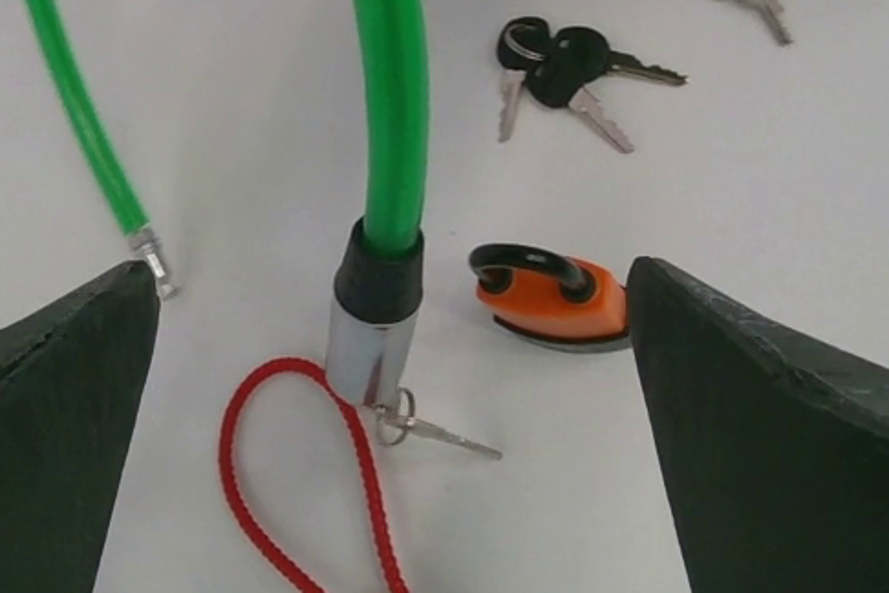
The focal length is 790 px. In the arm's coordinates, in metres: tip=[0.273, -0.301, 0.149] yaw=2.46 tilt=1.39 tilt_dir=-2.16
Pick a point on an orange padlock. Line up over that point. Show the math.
Orange padlock: pixel (553, 297)
Going straight down, the gripper lands at: (574, 411)
Gap right in the image ≈ 0.007 m (as if seen from straight overhead; perspective puts the point's pixel left of the landing spot)
Gap up in the image ≈ 0.025 m
Image right, in the arm's axes = (cos(yaw), sin(yaw)) = (cos(2.46), sin(2.46)) = (-0.777, 0.630)
Image up, in the arm's axes = (-sin(yaw), cos(yaw)) = (-0.630, -0.777)
Move = gap right · image right + gap up · image up = 0.007 · (-0.777, 0.630) + 0.025 · (-0.630, -0.777) = (-0.021, -0.015) m
Target = tip + move = (0.273, -0.301) + (-0.021, -0.015) = (0.252, -0.316) m
Distance to move = √((-0.021)² + (-0.015)²) = 0.026 m
Lined up before moving (within 0.02 m)? 0.026 ≥ 0.02, so no
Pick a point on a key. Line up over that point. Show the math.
Key: pixel (527, 32)
Going straight down, the gripper lands at: (574, 411)
Gap right in the image ≈ 0.000 m
Gap up in the image ≈ 0.149 m
Image right, in the arm's axes = (cos(yaw), sin(yaw)) = (cos(2.46), sin(2.46)) = (-0.777, 0.630)
Image up, in the arm's axes = (-sin(yaw), cos(yaw)) = (-0.630, -0.777)
Move = gap right · image right + gap up · image up = 0.000 · (-0.777, 0.630) + 0.149 · (-0.630, -0.777) = (-0.094, -0.116) m
Target = tip + move = (0.273, -0.301) + (-0.094, -0.116) = (0.179, -0.417) m
Distance to move = √((-0.094)² + (-0.116)²) = 0.149 m
Lined up before moving (within 0.02 m)? 0.149 ≥ 0.02, so no
